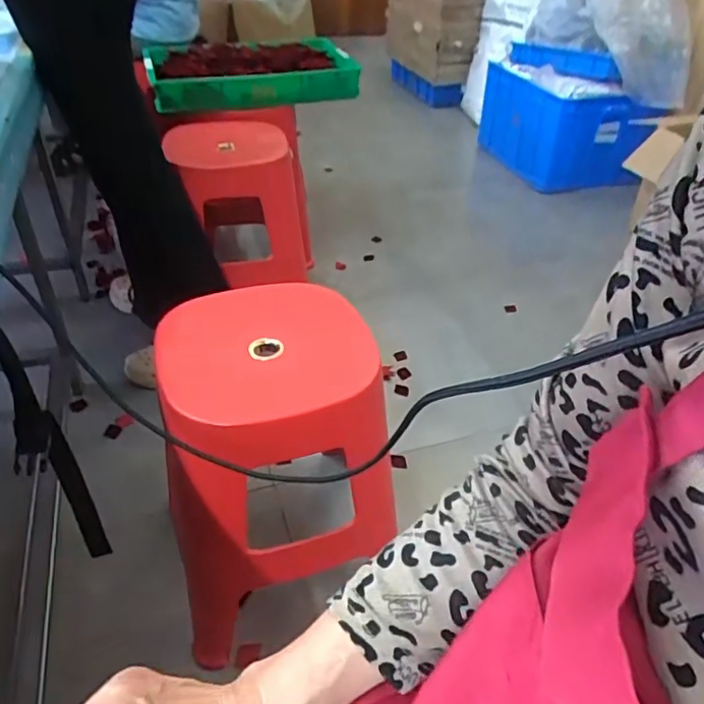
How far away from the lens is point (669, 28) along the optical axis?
1828 millimetres

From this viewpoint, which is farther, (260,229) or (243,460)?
(260,229)

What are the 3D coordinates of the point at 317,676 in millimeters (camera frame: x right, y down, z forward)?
(-18, 168, 308)

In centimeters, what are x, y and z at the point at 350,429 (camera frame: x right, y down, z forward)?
(-0.2, 9.8, 75.1)

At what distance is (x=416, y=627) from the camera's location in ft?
1.07

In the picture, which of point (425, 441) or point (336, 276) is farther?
point (336, 276)

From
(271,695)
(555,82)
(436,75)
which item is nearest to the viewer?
(271,695)

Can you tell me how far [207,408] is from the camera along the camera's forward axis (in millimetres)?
706

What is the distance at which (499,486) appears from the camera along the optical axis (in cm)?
34.9

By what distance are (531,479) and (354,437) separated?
0.43 meters

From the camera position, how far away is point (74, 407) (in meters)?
1.34

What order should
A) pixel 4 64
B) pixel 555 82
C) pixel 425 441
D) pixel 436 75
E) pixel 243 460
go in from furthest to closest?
pixel 436 75
pixel 555 82
pixel 425 441
pixel 4 64
pixel 243 460

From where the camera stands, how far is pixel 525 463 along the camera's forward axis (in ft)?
1.12

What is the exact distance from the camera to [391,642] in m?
0.32

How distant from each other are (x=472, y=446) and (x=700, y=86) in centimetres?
146.5

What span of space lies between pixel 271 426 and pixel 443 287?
1.28 metres

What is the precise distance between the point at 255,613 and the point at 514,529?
2.467 feet

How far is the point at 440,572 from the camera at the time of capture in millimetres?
334

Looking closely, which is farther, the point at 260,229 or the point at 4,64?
the point at 260,229

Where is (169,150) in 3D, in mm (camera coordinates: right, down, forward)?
(-407, -450, 1323)

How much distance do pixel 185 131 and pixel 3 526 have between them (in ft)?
3.10

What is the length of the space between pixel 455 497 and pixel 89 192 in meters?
1.98

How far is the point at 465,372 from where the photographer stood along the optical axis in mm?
1810
